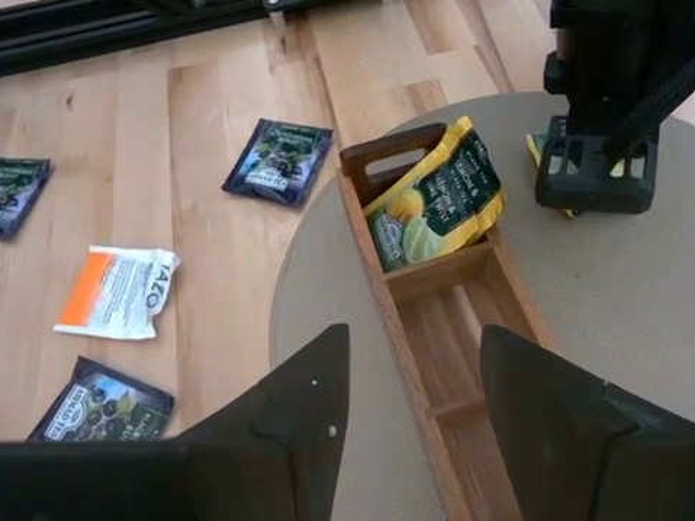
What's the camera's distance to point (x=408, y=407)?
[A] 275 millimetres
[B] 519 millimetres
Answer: [A]
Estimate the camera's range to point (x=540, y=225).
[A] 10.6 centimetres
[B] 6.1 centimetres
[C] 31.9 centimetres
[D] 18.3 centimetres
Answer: [C]
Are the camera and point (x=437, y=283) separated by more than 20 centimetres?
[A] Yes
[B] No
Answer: [A]
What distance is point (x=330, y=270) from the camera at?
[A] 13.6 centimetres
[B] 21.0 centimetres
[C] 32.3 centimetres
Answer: [C]
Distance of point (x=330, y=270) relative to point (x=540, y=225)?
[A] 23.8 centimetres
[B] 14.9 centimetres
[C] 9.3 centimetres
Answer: [B]
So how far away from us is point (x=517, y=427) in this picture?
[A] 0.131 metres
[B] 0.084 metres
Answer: [B]
